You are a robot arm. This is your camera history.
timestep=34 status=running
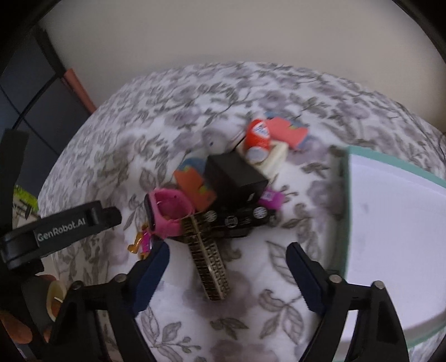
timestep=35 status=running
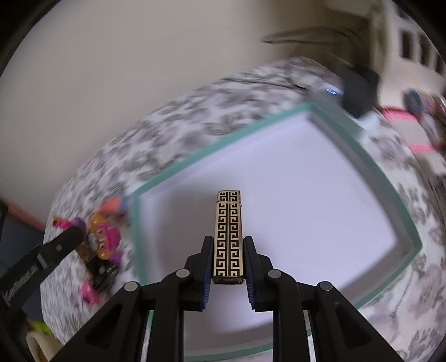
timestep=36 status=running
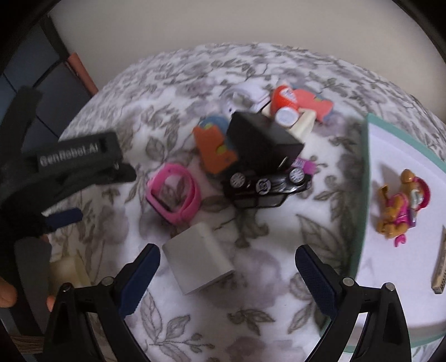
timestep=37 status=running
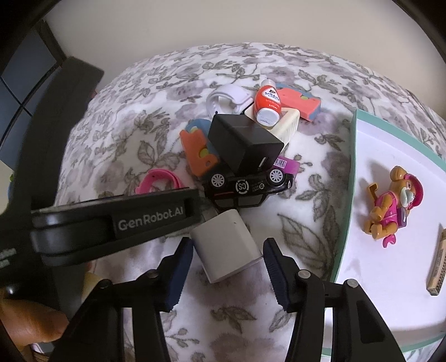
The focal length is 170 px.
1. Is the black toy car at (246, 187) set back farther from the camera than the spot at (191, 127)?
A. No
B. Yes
A
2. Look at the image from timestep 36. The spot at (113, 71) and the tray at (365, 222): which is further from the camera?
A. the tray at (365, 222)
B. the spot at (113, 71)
B
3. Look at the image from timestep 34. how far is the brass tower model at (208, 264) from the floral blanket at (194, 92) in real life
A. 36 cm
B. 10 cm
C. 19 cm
A
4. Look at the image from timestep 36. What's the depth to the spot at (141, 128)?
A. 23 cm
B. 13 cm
A
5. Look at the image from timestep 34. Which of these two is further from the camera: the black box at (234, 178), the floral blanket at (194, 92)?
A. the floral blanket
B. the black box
A
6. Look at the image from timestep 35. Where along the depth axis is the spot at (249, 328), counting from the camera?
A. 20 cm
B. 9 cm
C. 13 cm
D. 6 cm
C
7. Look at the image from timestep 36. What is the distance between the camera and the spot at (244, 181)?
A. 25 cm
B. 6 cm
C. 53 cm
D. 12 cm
D
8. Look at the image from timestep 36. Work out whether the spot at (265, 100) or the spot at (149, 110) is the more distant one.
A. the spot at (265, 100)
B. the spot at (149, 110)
B
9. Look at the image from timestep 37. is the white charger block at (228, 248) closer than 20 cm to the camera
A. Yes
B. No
A
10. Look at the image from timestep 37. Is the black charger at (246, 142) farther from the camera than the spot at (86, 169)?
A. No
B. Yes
A
